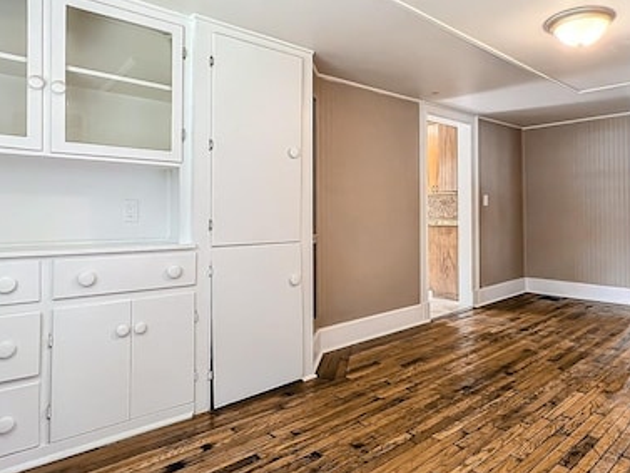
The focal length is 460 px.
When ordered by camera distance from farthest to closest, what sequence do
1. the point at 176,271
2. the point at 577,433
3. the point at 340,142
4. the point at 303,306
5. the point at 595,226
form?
the point at 595,226
the point at 340,142
the point at 303,306
the point at 176,271
the point at 577,433

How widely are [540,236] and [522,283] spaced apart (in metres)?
0.69

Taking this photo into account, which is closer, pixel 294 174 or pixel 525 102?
pixel 294 174

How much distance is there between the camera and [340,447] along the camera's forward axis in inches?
90.4

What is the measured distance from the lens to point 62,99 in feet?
7.87

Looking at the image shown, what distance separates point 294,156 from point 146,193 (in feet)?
3.06

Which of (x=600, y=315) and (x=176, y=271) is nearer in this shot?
(x=176, y=271)

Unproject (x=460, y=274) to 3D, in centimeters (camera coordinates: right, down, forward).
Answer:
(178, 46, 532)

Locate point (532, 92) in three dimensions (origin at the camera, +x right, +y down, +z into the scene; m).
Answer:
(2.14, -1.41, 4.11)

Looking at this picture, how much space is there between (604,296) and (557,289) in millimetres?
586

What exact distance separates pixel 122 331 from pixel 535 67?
11.0ft

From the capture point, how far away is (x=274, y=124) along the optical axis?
3.00m

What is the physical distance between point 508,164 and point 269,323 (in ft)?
13.7

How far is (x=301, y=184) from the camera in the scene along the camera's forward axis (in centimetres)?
314

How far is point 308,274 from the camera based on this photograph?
3.23 metres

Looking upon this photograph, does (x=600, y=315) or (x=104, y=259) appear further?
(x=600, y=315)

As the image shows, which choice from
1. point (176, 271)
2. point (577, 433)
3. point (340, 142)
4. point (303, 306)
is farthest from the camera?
point (340, 142)

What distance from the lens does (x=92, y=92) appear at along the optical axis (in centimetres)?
258

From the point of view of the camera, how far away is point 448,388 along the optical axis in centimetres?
289

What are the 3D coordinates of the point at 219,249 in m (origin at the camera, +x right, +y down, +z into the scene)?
(-0.54, 0.07, 2.84)

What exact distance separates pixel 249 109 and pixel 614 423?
108 inches

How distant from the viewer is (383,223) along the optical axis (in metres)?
4.27

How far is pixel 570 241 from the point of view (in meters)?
5.47
